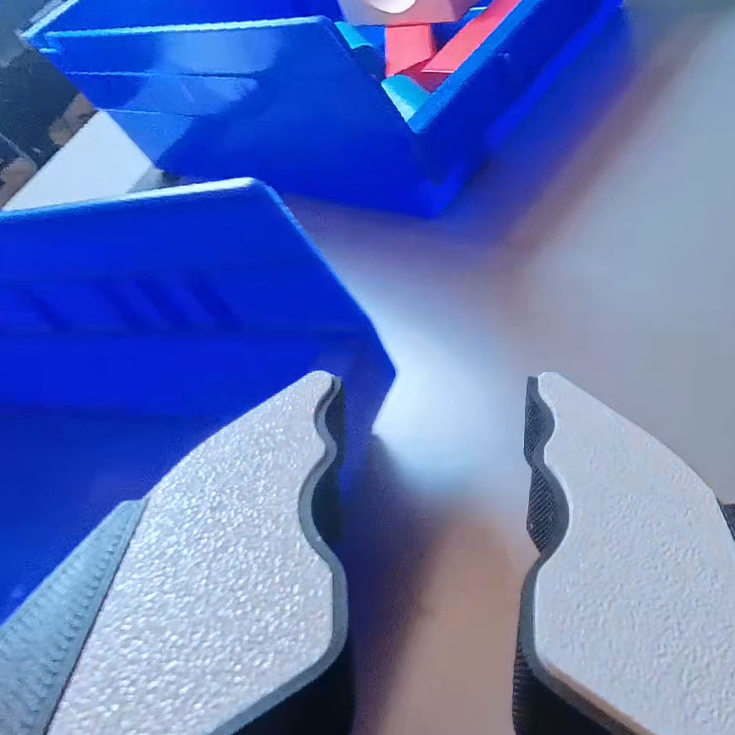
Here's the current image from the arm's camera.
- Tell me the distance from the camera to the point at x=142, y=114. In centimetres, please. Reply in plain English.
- The depth of the point at x=142, y=114 is 43.6 cm.
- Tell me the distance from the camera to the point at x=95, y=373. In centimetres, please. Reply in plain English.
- The depth of the point at x=95, y=373 is 31.1 cm.
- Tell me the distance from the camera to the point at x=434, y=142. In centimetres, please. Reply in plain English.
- The depth of the point at x=434, y=142 is 30.5 cm.
